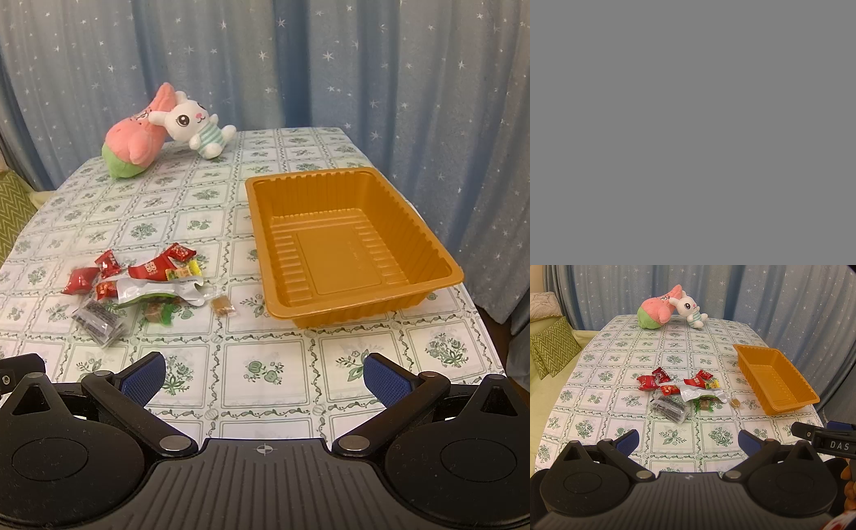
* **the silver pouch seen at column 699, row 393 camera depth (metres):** 0.350
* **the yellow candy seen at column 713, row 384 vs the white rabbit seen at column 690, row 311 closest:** yellow candy
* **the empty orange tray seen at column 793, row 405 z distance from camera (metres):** 0.304
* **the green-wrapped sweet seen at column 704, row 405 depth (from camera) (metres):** 0.345
